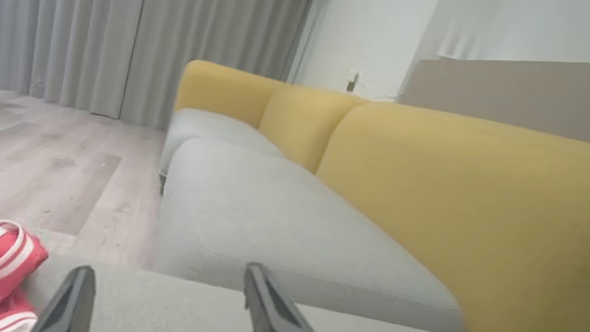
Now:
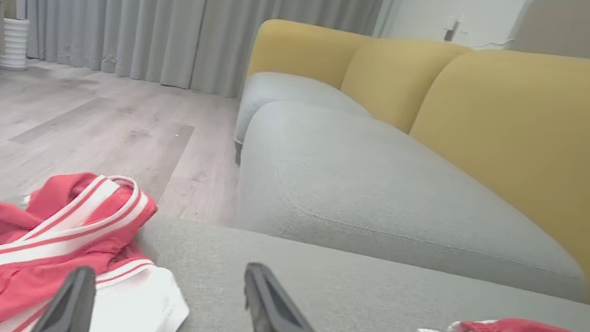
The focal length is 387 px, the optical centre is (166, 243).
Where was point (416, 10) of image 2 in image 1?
[323, 62]
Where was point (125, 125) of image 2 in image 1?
[50, 152]
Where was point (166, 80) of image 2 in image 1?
[95, 109]
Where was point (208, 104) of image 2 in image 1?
[137, 135]
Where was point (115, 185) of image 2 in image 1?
[1, 230]
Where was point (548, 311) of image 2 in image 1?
out of view
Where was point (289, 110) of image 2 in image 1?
[207, 148]
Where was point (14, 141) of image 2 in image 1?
out of view
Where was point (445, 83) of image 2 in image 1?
[345, 129]
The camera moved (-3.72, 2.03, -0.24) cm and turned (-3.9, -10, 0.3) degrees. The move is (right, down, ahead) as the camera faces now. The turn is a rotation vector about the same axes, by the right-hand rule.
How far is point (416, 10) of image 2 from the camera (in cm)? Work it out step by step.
In image 1: (323, 62)
Lens distortion: too large to triangulate
Estimated depth ≈ 239.7 cm
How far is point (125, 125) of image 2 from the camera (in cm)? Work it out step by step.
In image 1: (50, 152)
Lens distortion: small
Corrected for the turn = (50, 152) rotated by (3.9, 10, -0.3) degrees = (119, 128)
Disparity in x = 119 − 125 = -6 px, too small to triangulate
Estimated depth ≈ 214.9 cm
